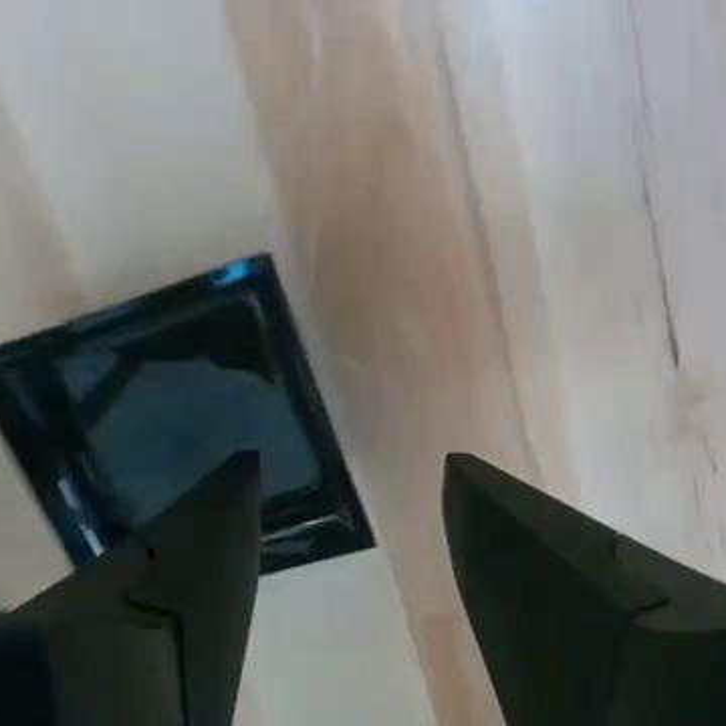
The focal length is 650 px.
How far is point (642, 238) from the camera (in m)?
0.120
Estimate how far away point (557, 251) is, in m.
0.121
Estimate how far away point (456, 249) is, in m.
0.123
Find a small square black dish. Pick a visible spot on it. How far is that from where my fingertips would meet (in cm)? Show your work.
Where the fingertips would meet: at (355, 478), depth: about 10.9 cm
Small square black dish: at (162, 384), depth: about 11.9 cm
Ahead = object depth - fingertip depth = 11.9 - 10.9 = 1.0 cm
Right of the fingertips: about -3.4 cm
Down from the fingertips: about -1.5 cm
Distance = sqrt(ahead^2 + right^2 + down^2) = sqrt(1.0^2 + (-3.4)^2 + (-1.5)^2) = 3.8 cm
